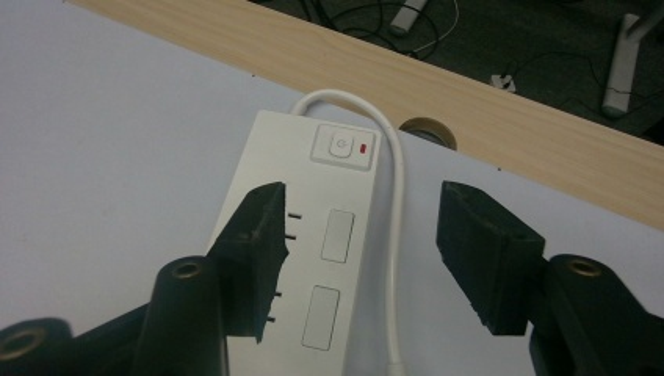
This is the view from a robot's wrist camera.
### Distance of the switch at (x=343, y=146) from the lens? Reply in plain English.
Estimated at 21.4 centimetres.

